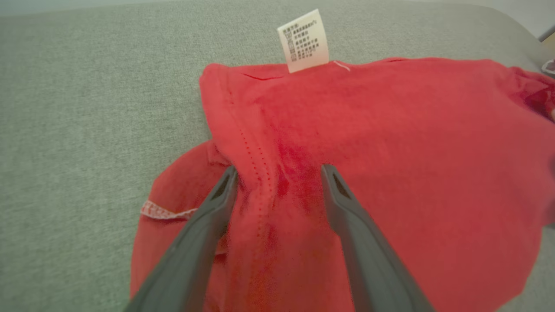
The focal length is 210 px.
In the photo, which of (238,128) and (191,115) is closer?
(238,128)

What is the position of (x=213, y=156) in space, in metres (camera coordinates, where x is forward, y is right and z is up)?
(0.109, -0.034, 0.005)

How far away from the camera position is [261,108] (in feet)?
0.392

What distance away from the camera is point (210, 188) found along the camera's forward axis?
0.341 ft

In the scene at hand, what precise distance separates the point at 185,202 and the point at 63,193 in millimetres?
67

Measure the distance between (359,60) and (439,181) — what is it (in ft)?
0.471

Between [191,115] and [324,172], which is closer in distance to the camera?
[324,172]

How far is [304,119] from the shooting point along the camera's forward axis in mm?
118

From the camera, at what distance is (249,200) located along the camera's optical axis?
3.76 inches

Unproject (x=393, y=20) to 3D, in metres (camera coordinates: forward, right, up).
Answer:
(0.264, 0.149, 0.190)

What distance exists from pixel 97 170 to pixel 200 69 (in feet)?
0.314

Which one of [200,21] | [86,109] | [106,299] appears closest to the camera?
[106,299]

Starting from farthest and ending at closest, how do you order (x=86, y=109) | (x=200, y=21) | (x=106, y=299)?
(x=200, y=21)
(x=86, y=109)
(x=106, y=299)

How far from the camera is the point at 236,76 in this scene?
5.10 inches

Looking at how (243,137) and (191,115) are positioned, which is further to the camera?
(191,115)

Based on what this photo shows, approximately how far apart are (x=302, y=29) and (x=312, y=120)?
5.0 centimetres

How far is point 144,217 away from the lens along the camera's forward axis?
93mm

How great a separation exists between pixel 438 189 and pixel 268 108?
105 mm

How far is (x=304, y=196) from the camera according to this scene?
0.107 meters

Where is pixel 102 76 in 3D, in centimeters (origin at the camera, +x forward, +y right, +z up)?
(13.6, -11.9, 6.0)

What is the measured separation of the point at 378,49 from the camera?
0.222m

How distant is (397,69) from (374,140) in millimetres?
58

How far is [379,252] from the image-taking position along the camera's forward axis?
65mm
